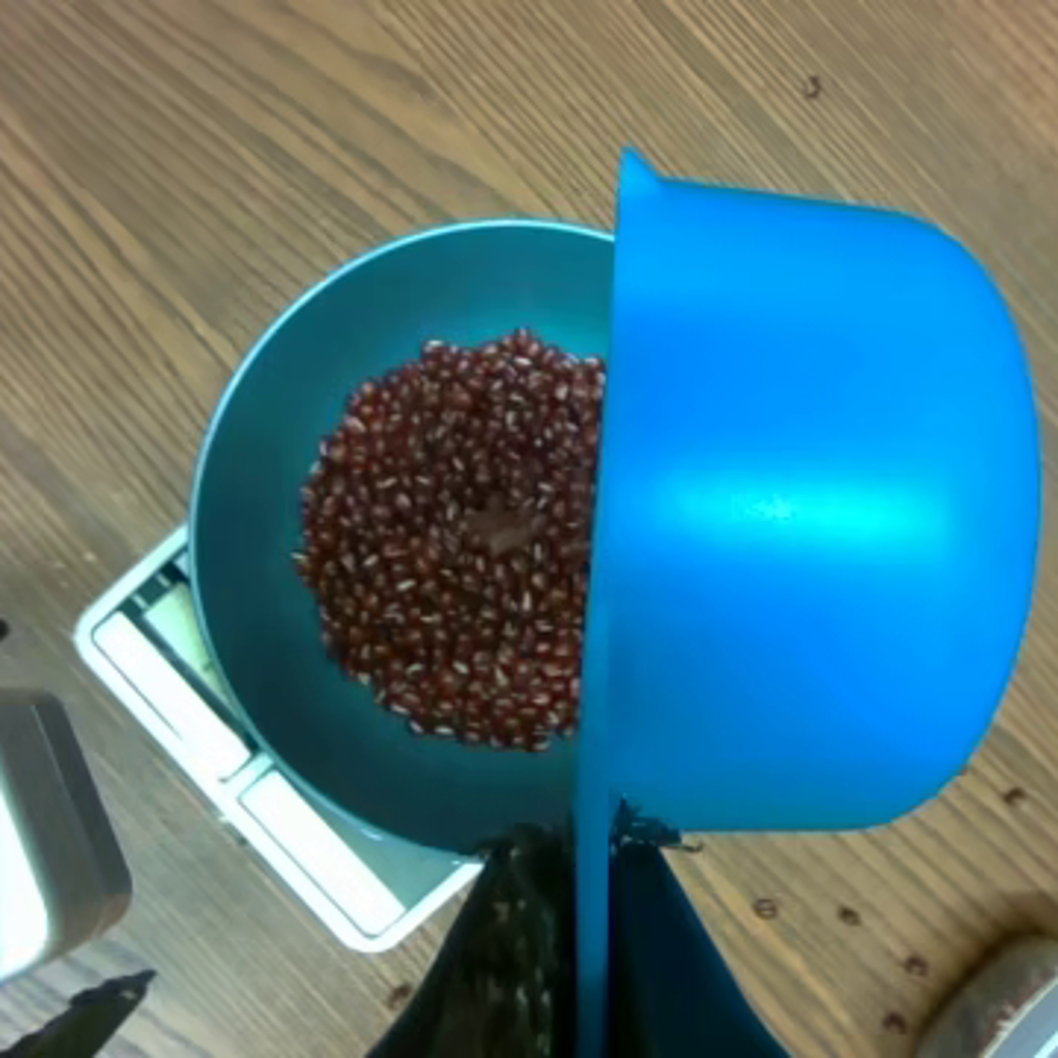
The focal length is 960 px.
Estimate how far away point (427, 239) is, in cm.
24.6
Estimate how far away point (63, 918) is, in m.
0.131
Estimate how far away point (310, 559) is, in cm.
28.7
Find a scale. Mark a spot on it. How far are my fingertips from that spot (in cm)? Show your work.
Where the fingertips would meet: pixel (598, 875), depth ≈ 9.5 cm
Scale: pixel (368, 880), depth ≈ 32.0 cm
Forward = object depth − fingertip depth = 32.0 − 9.5 = 22.5 cm
Right of the fingertips ≈ -7.8 cm
Down from the fingertips ≈ 8.5 cm
Total distance = √(forward² + right² + down²) = √(22.5² + (-7.8)² + 8.5²) = 25.3 cm
